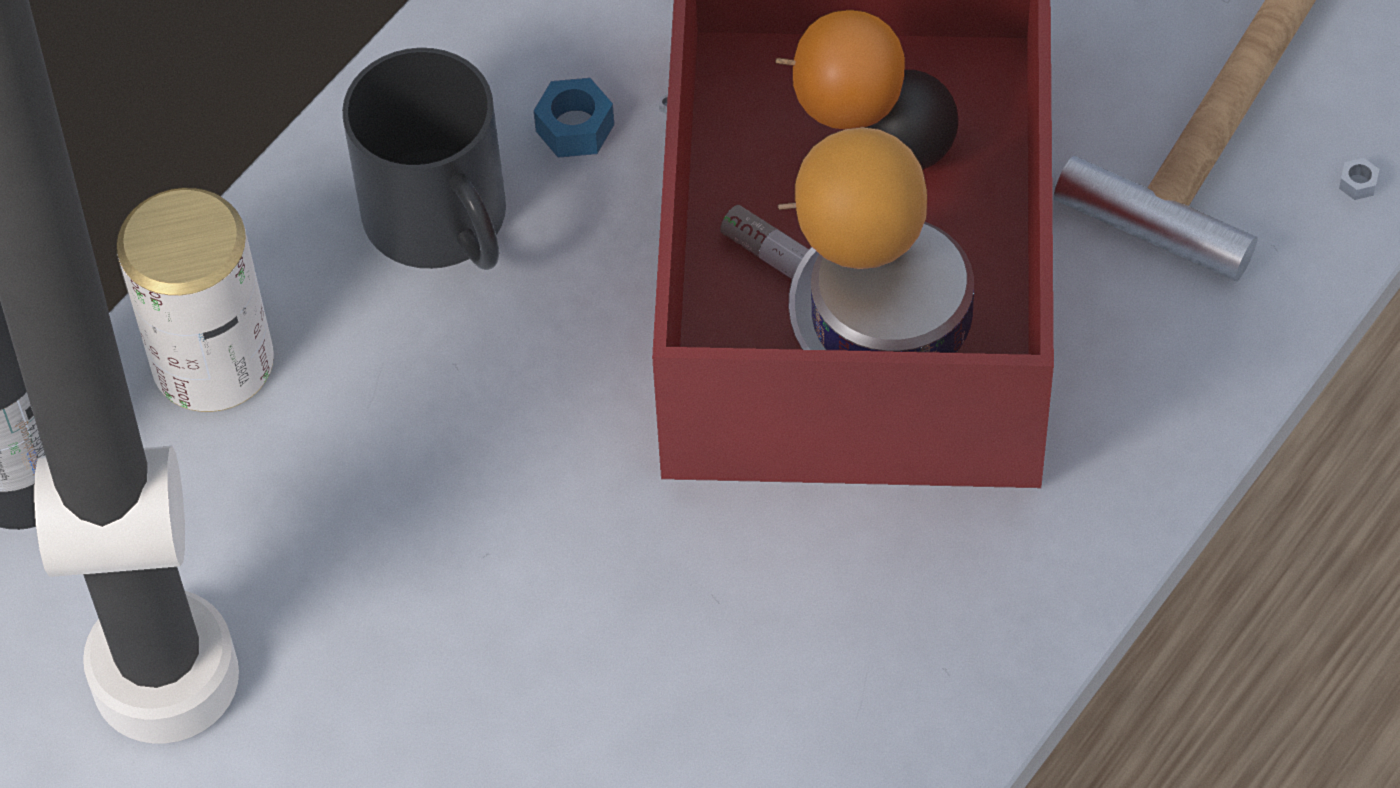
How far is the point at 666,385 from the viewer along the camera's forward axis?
184.9 cm

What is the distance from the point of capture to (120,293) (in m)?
2.645

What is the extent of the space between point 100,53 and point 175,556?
0.819 metres

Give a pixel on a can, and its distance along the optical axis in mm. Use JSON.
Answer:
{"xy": [897, 300], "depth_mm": 1896}

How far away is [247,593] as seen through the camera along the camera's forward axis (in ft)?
6.234

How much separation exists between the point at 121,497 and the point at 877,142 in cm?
43.6

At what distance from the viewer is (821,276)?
190.6 centimetres

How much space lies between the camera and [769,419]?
1873mm

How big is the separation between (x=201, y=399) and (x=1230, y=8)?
62.5 cm

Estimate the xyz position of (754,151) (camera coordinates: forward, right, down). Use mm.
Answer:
(2036, 30, -135)

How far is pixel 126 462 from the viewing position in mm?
1675

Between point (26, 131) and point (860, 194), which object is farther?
point (860, 194)

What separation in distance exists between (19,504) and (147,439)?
0.084m

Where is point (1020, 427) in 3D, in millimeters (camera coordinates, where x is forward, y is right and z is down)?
(1869, 164, 17)

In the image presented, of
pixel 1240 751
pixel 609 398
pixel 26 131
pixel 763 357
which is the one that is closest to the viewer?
pixel 26 131

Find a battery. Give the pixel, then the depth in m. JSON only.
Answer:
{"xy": [763, 240], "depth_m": 1.983}

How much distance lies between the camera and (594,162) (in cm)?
203.9

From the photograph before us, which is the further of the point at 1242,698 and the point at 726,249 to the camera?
the point at 1242,698

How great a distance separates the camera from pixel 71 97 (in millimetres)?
2452
